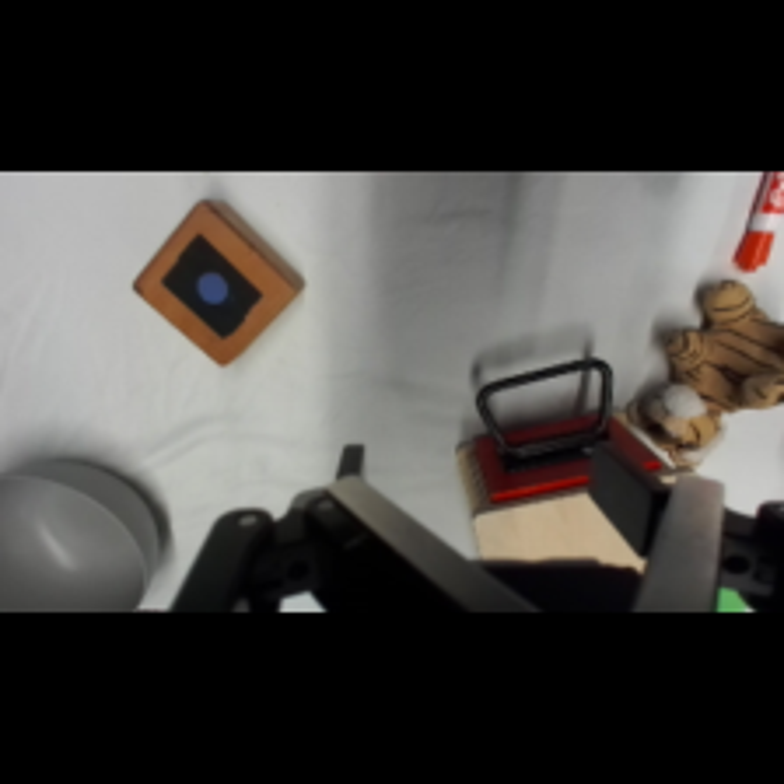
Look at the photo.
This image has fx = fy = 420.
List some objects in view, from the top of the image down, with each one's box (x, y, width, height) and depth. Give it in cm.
- wooden block: [133, 203, 171, 161]; 31.5 cm
- brown striped plush toy: [630, 280, 154, 186]; 32.7 cm
- gray bowl: [0, 462, 158, 150]; 43.8 cm
- wooden block: [476, 494, 168, 76]; 30.3 cm

